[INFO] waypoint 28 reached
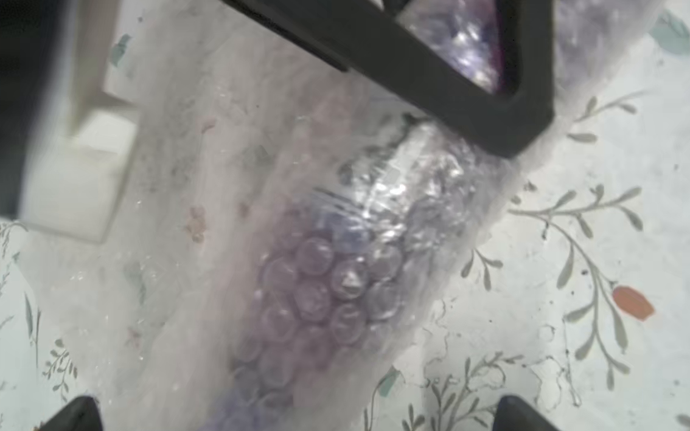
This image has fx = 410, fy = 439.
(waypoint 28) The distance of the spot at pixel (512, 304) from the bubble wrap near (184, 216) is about 5.8 in.
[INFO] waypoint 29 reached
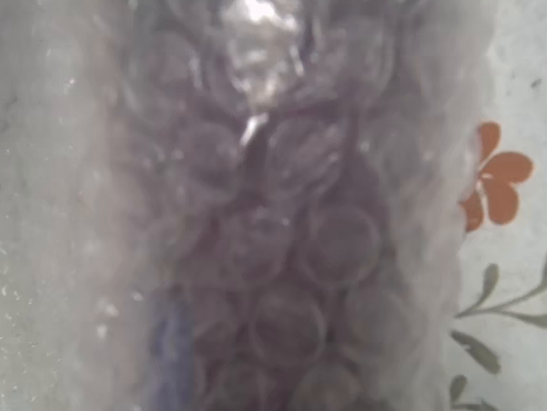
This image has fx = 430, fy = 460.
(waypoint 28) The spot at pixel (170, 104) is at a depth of 8.2 in.
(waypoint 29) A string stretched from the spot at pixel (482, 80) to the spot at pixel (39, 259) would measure 6.2 in.
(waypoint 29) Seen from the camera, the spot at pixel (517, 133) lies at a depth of 3.3 in.
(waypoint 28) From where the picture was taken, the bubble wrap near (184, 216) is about 7.8 in away.
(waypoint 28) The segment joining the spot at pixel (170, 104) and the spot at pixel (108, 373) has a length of 5.3 in.
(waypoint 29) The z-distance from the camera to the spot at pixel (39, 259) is 6.4 in.
